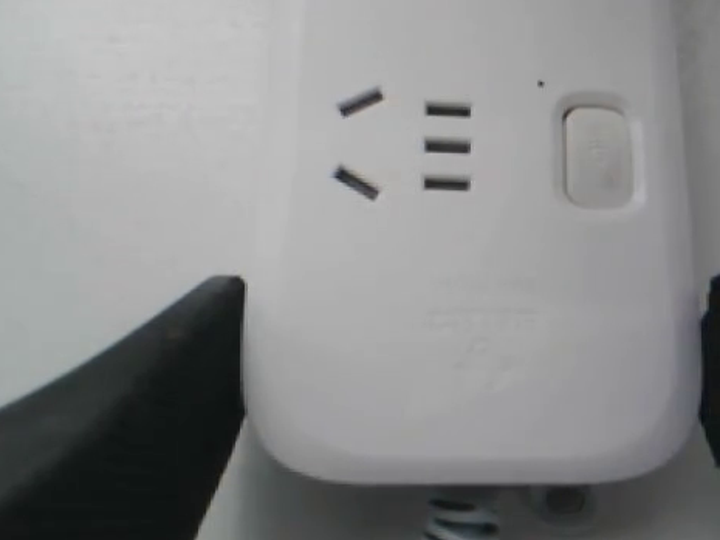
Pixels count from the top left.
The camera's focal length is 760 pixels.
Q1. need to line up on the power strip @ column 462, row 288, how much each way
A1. 0.3 centimetres to the left and 1.4 centimetres up

